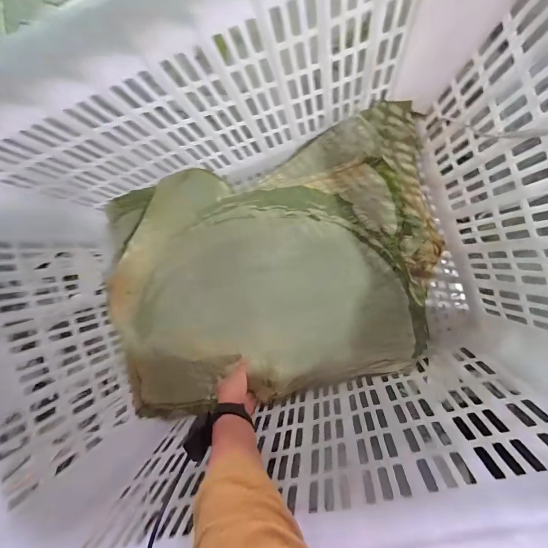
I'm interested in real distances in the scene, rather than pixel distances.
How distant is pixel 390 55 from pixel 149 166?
42.3cm

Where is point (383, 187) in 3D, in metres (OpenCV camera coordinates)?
(0.207, -0.164, 0.608)

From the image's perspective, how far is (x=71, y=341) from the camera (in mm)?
592

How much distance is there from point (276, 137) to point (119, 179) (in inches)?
11.85

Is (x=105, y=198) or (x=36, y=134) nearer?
(x=36, y=134)

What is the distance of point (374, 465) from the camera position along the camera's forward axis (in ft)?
1.300

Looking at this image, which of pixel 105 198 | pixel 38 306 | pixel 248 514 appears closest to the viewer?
pixel 248 514

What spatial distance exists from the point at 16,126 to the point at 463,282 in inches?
29.29

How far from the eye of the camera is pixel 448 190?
58.6 centimetres

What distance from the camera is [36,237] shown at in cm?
59.6

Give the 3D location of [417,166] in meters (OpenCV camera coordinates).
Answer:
(0.280, -0.210, 0.629)

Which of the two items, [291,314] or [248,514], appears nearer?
[248,514]

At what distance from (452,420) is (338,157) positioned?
47.1 cm

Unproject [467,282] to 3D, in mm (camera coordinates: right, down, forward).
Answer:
(369, 16, 616)

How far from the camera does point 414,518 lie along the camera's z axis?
1.014 feet

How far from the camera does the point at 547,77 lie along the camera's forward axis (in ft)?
1.046

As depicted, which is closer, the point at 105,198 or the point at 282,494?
the point at 282,494

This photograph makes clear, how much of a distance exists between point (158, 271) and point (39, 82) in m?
0.384

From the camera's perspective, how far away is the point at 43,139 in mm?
422

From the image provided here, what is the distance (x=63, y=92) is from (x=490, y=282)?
671mm

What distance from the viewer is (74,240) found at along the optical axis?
0.673 meters

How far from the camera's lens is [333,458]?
0.436m

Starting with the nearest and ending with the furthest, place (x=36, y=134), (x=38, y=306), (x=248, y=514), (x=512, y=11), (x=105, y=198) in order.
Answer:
1. (x=248, y=514)
2. (x=512, y=11)
3. (x=36, y=134)
4. (x=38, y=306)
5. (x=105, y=198)
